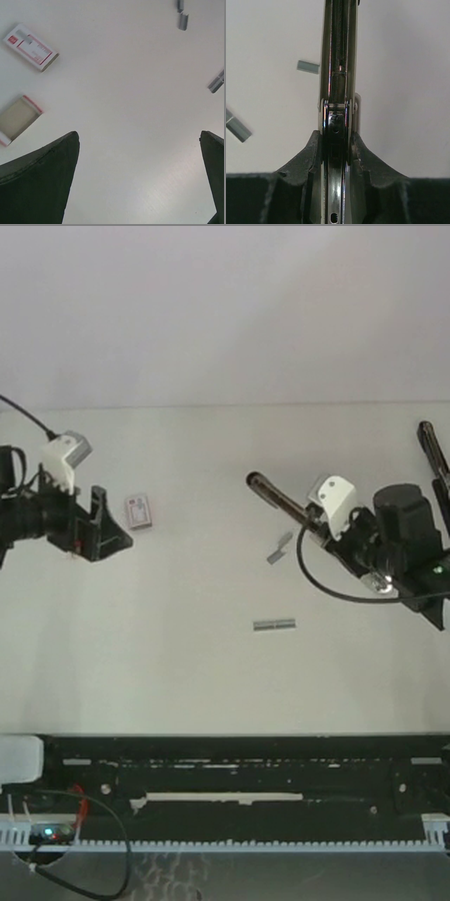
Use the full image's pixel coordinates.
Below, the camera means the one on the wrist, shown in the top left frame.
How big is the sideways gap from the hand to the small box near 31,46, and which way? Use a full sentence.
The off-center distance of the small box near 31,46 from the gripper centerline is 164 mm to the left.
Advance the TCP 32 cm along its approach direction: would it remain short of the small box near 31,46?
No
